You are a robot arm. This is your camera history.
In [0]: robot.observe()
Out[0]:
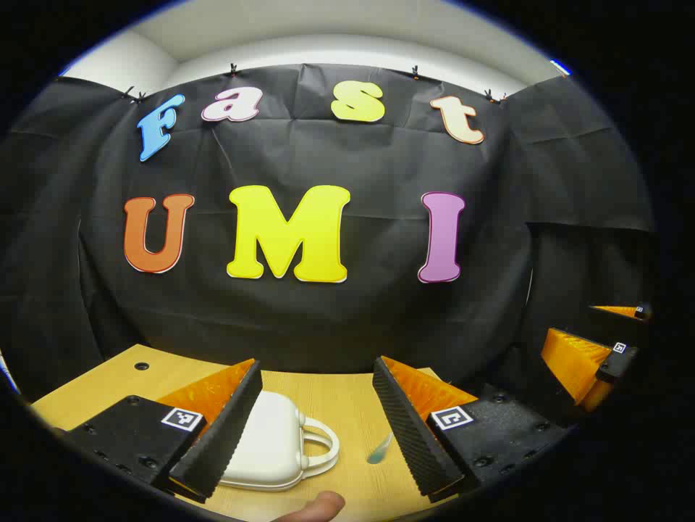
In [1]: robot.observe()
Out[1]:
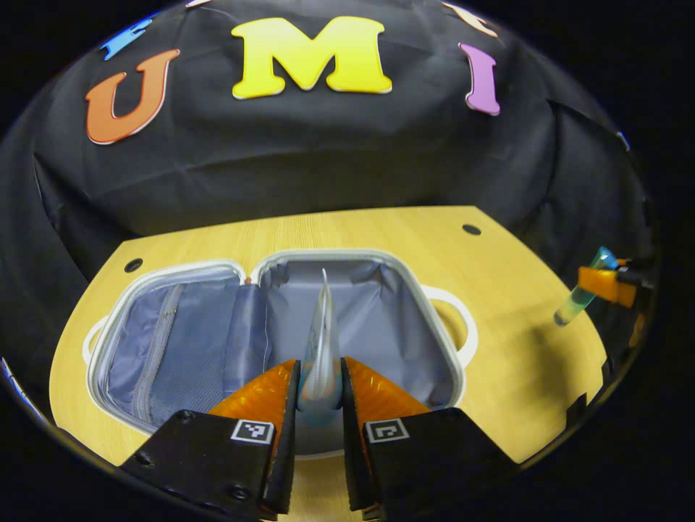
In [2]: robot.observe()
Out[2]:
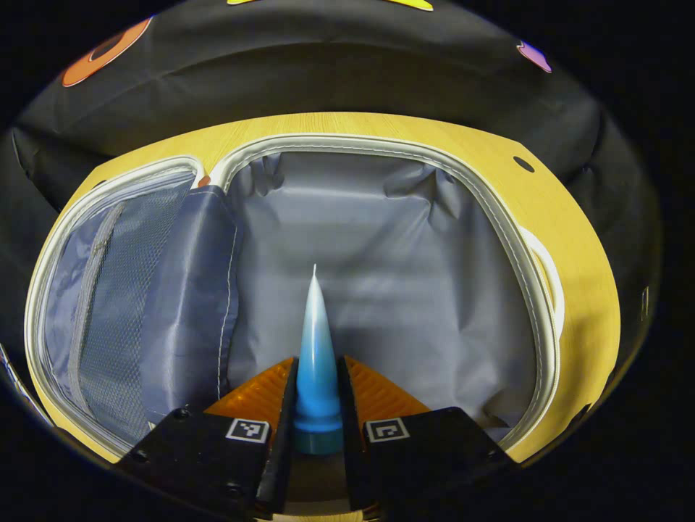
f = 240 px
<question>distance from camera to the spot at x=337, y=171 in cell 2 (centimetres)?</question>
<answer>Looks like 18.7 cm.</answer>
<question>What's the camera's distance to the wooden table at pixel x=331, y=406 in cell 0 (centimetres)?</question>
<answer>Roughly 40.4 cm from the viewpoint.</answer>
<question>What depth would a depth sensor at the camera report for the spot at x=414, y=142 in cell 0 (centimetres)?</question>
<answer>Close to 59.2 cm.</answer>
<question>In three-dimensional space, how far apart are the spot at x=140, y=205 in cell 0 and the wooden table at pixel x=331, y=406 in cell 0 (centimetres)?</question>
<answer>It comes to 80.2 cm.</answer>
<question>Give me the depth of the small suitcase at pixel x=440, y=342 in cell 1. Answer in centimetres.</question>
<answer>It's 21.5 cm away.</answer>
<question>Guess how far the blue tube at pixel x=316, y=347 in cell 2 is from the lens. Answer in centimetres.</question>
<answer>Around 11.8 cm.</answer>
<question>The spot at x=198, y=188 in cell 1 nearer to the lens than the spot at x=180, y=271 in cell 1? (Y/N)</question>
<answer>N.</answer>
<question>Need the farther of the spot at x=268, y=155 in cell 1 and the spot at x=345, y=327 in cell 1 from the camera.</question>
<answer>The spot at x=268, y=155 in cell 1 is deeper.</answer>
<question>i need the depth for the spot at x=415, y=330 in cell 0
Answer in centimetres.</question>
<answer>It's roughly 59.7 cm from the lens.</answer>
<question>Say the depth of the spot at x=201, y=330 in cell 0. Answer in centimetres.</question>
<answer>50.7 cm from the camera.</answer>
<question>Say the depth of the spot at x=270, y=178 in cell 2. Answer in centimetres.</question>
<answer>Close to 18.0 cm.</answer>
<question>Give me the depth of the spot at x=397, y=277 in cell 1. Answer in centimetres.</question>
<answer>Maybe 31.1 cm.</answer>
